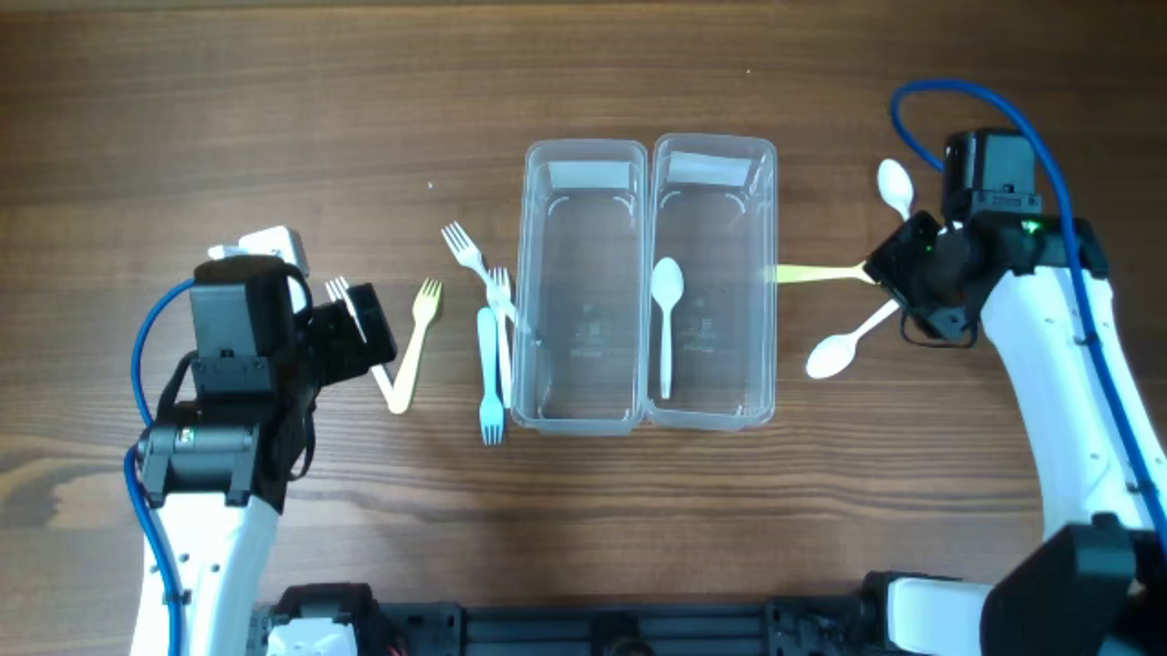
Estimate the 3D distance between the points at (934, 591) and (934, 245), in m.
0.27
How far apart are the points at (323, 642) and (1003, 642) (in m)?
0.47
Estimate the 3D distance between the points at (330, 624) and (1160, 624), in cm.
56.0
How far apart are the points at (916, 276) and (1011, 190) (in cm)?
11.4
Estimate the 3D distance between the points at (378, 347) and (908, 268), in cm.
45.3
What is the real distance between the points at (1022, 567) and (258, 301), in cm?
48.0
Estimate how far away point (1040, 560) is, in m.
0.43
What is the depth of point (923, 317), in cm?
72.6
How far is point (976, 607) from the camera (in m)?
0.54
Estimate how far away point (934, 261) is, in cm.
65.5
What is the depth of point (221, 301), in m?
0.52
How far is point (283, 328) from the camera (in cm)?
55.9
